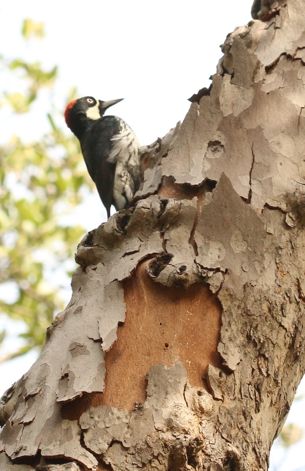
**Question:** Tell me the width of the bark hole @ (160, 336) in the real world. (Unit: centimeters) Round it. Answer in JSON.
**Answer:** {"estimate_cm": 14}

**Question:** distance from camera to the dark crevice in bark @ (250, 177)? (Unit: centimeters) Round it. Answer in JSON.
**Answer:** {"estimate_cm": 97}

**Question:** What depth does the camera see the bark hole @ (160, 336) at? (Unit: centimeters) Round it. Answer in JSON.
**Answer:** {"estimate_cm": 89}

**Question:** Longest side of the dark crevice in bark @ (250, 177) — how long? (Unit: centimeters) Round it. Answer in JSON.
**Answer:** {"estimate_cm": 7}

